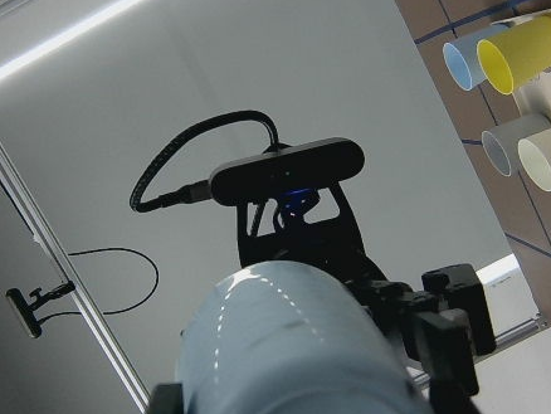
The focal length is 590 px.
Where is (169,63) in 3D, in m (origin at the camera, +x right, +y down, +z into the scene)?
(-0.403, -0.544, 2.203)

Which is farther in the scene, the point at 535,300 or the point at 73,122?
the point at 73,122

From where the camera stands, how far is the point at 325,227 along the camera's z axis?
32.1cm

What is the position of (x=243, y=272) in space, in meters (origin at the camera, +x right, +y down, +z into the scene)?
(-0.011, 0.022, 0.198)

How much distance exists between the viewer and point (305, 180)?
1.067ft

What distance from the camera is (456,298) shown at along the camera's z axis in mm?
236

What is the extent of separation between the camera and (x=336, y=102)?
2246 millimetres

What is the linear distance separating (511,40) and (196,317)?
25.69 inches

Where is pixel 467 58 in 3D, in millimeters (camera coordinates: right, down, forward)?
(266, -206, 813)

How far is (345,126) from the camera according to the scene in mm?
2265

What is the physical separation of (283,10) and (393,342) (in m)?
2.082

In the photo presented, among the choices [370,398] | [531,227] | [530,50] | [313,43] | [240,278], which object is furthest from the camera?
[313,43]

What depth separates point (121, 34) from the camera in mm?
2176

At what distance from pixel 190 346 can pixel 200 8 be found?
215.1 cm

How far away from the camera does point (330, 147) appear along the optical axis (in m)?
0.323

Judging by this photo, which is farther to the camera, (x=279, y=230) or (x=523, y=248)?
(x=523, y=248)

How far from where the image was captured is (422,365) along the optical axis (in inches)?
9.08

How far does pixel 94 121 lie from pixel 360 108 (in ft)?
3.358

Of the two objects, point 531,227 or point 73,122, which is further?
point 73,122

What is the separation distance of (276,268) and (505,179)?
1064 mm

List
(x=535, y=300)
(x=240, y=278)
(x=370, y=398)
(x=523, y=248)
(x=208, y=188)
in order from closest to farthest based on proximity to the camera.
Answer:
(x=370, y=398)
(x=240, y=278)
(x=208, y=188)
(x=523, y=248)
(x=535, y=300)

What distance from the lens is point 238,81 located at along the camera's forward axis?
222.2 centimetres

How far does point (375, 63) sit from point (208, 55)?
634 mm
